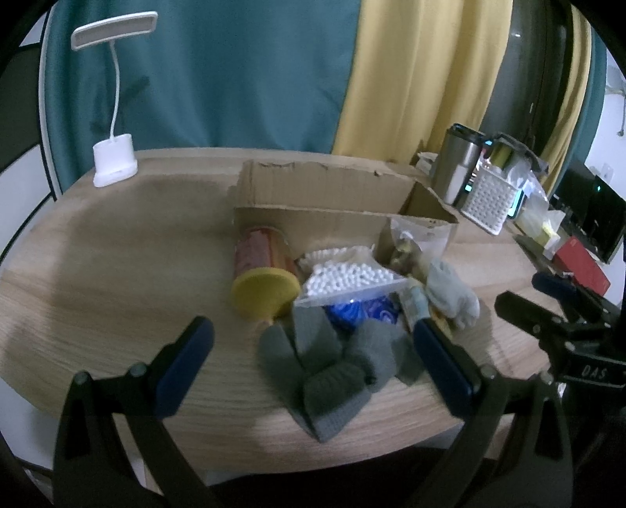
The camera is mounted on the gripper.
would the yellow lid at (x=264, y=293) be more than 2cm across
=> Yes.
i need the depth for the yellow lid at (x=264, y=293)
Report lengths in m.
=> 0.179
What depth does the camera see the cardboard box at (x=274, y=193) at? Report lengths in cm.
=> 31.7
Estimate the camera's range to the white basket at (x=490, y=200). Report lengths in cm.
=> 36.7
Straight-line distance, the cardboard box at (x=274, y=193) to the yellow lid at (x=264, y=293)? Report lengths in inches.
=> 7.0
